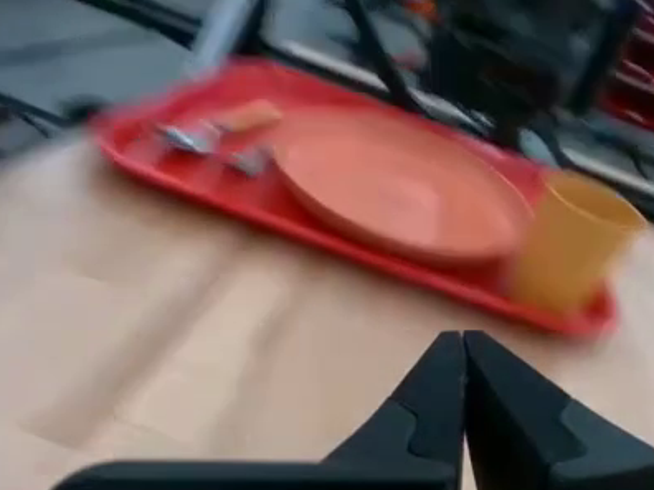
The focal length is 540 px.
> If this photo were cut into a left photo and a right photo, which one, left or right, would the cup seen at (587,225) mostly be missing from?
left
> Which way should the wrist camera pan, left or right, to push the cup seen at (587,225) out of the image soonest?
left
